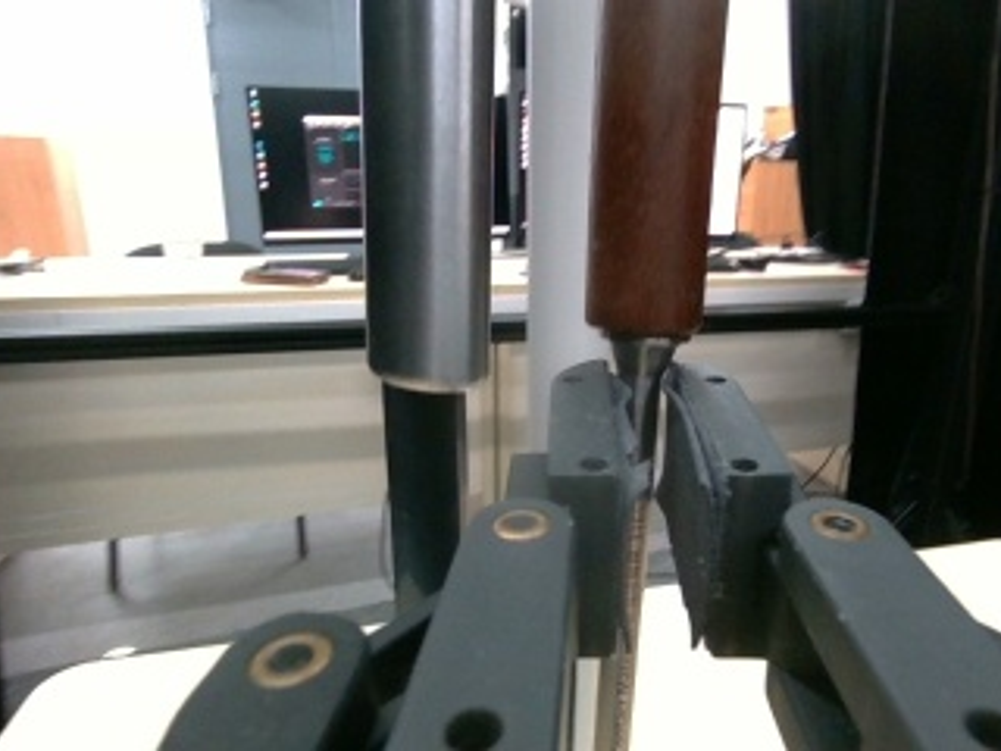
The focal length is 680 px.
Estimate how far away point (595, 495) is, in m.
0.079
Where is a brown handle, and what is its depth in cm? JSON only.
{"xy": [633, 220], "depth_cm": 10.0}
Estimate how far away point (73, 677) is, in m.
0.434
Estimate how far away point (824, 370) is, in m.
1.751
